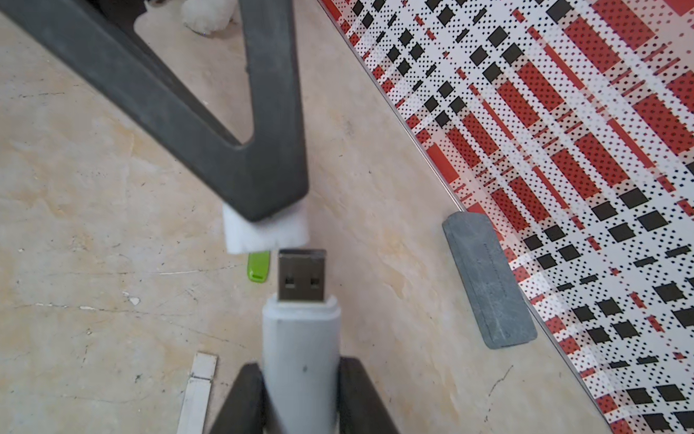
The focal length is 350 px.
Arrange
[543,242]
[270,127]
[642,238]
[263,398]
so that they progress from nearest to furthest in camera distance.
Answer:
[270,127] → [263,398] → [642,238] → [543,242]

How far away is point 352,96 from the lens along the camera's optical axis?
0.556 m

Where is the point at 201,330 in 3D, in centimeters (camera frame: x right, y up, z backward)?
(-12.3, -8.8, -28.8)

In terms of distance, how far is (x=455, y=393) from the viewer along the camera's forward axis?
41.4 centimetres

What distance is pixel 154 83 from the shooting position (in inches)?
2.33

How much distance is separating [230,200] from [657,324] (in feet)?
2.030

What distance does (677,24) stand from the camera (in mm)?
409

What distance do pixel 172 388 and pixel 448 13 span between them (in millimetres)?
577

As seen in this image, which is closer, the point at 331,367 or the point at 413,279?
the point at 331,367

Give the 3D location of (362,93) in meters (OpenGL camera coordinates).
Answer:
(0.022, 0.190, -0.576)

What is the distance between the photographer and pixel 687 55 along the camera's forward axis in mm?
414

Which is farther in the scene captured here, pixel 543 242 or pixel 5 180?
pixel 543 242

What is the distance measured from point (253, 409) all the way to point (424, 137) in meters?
0.611

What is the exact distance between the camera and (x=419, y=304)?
44.2 cm

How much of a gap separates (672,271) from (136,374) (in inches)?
23.28

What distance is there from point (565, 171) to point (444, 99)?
0.646ft

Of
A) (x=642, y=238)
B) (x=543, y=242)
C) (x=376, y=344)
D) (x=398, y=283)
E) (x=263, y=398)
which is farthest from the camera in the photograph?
(x=543, y=242)

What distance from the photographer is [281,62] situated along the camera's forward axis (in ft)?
0.210

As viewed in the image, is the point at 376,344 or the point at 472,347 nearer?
the point at 376,344

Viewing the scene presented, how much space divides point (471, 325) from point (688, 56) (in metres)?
0.353

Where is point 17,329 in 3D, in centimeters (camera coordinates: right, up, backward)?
(-22.6, -7.2, -21.8)

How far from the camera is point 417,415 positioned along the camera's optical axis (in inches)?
14.72

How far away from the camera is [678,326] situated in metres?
0.503
